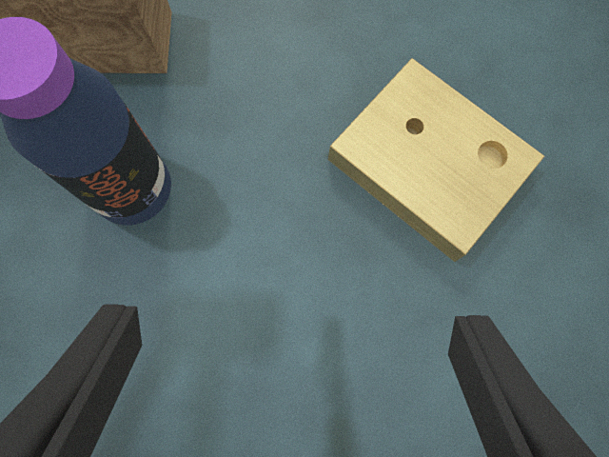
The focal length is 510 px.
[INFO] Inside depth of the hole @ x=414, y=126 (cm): 1.3
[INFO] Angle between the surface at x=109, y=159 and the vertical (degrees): 1
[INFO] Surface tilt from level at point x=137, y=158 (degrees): 90
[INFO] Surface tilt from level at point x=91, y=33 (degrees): 90
